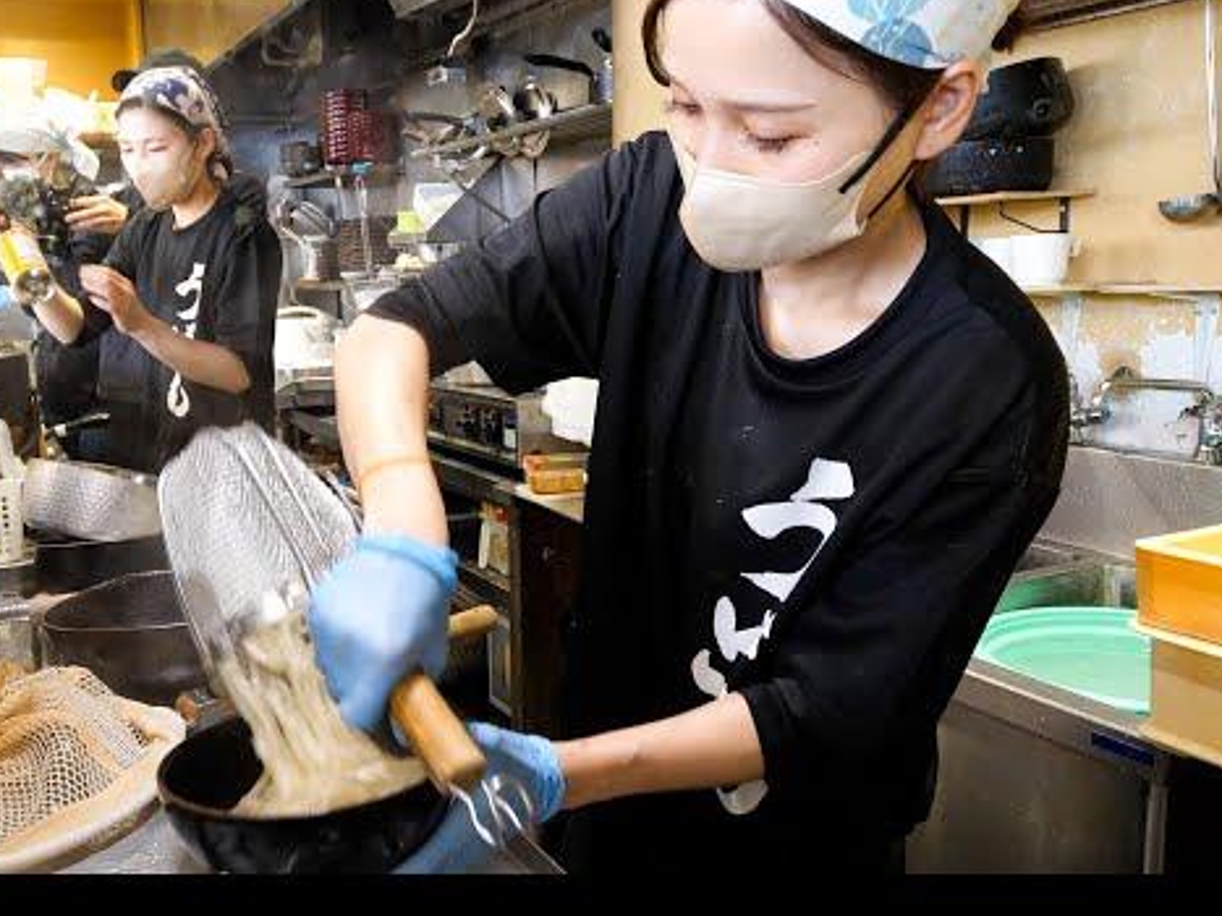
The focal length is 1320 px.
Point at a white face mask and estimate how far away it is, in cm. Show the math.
Position in the image: (775, 210)
Endpoints: (681, 226), (911, 171)
Span in the image = sqrt((911 - 681)^2 + (226 - 171)^2) = 236 px
True span ≈ 17.7 cm
Depth = focal length * true span / span in the image = 1320 * 17.7 / 236 = 99.0 cm
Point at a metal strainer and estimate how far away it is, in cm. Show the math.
Position in the image: (276, 563)
Endpoints: (181, 454), (469, 786)
Span in the image = sqrt((469 - 181)^2 + (786 - 454)^2) = 440 px
True span ≈ 33.2 cm
Depth = focal length * true span / span in the image = 1320 * 33.2 / 440 = 99.6 cm
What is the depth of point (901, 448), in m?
1.004
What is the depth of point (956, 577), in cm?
99.1
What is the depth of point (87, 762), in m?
1.053
